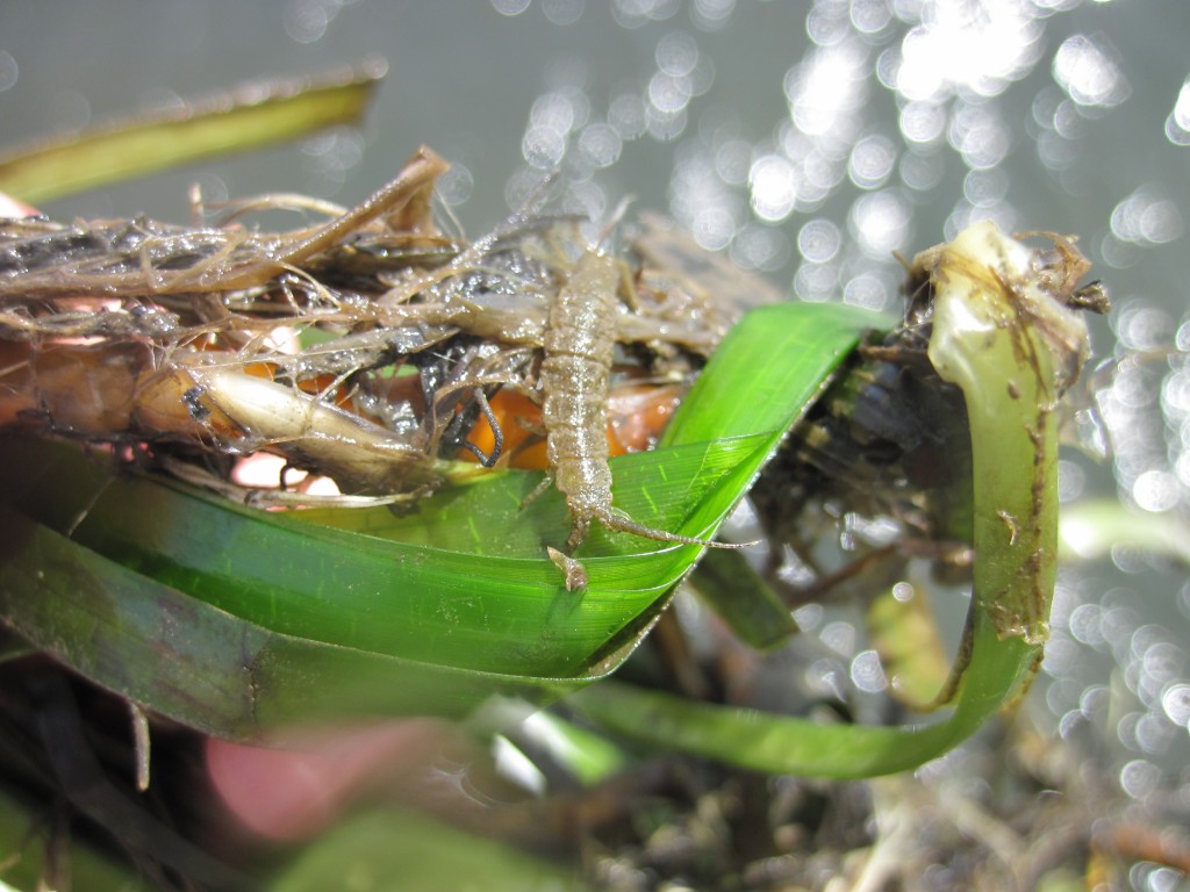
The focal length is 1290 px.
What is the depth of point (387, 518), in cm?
9.5
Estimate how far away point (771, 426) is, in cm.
9.2
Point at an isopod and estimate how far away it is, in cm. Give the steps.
Position in the image: (586, 407)
Edge pixels: (579, 259), (583, 585)
Size in pixels = √((583 − 579)² + (585 − 259)²) = 326 px
Real size ≈ 2.4 cm
Depth = focal length × real size ÷ size in pixels = 1290 × 2.4 ÷ 326 = 9.5 cm
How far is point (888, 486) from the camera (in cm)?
10.4
